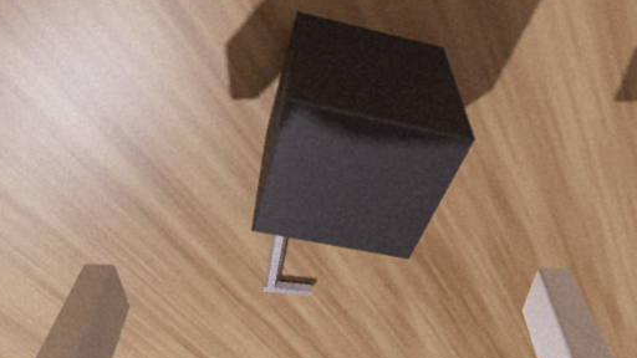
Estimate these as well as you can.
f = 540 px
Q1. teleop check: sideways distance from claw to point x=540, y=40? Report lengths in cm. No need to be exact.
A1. 5 to the right

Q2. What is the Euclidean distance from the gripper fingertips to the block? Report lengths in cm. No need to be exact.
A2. 3

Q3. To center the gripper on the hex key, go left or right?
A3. left

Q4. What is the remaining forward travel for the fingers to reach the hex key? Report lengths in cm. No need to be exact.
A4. 4

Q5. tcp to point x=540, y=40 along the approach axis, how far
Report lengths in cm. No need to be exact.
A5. 4

